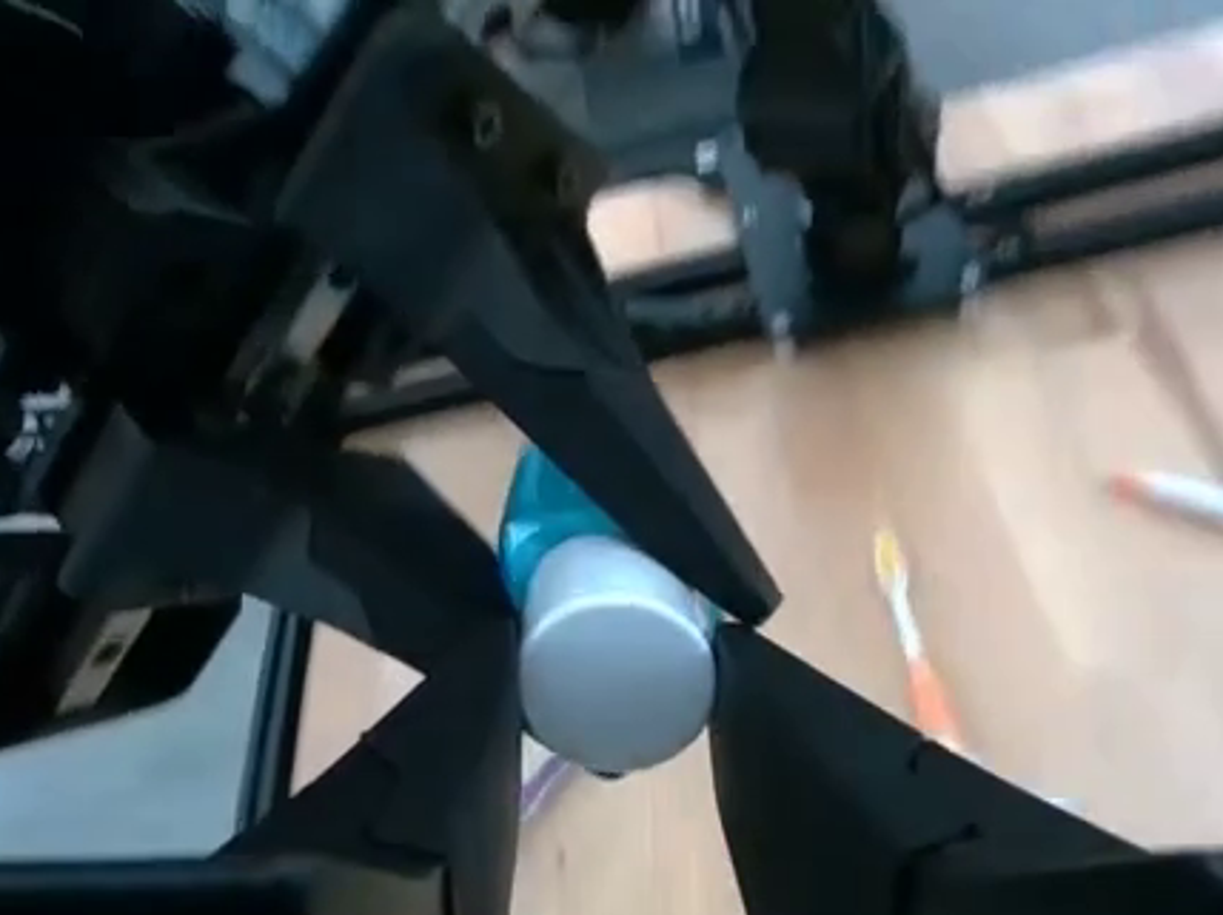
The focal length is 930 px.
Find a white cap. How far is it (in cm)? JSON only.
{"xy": [617, 668], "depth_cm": 9.8}
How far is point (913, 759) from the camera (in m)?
0.071
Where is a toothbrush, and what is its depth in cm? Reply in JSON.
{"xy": [1195, 497], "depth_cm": 43.4}
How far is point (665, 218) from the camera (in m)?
0.686
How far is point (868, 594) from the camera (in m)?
0.456
